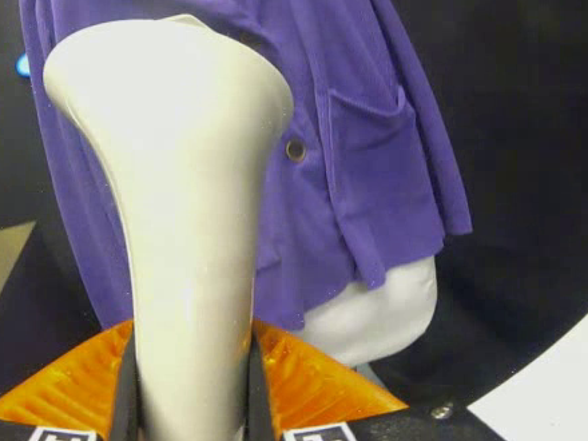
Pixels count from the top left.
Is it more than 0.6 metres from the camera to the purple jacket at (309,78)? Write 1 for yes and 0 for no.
0
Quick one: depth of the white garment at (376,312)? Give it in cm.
The range from the camera to the white garment at (376,312) is 52.4 centimetres.
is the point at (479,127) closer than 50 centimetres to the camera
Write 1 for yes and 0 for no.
0
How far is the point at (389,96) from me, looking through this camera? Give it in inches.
In camera coordinates, the point at (389,96) has a depth of 17.6 inches.
